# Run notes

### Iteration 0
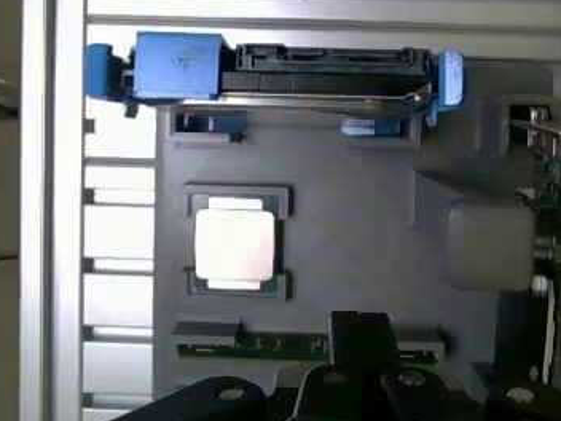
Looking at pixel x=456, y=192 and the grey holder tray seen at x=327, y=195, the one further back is the grey holder tray seen at x=327, y=195.
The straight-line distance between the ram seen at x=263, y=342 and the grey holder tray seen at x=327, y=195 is 8.7 centimetres.

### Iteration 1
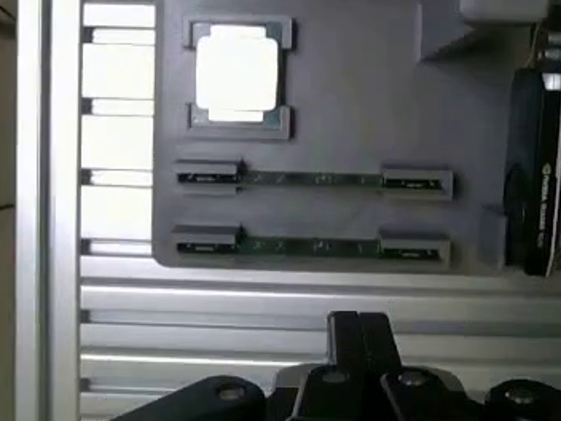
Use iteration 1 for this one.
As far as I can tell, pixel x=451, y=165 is 33.5 centimetres from the camera.
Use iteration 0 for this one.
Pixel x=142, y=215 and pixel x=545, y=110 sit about 22.1 centimetres from each other.
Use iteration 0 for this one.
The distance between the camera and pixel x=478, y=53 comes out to 33.7 centimetres.
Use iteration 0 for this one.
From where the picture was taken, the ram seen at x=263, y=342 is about 35.2 centimetres away.
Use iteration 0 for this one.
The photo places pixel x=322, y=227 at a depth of 34.8 centimetres.
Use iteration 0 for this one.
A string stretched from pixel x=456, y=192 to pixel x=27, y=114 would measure 24.9 centimetres.
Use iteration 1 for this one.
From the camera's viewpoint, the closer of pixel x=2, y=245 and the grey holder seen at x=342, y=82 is the grey holder seen at x=342, y=82.
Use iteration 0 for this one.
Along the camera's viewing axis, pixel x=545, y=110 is 27.2 centimetres out.
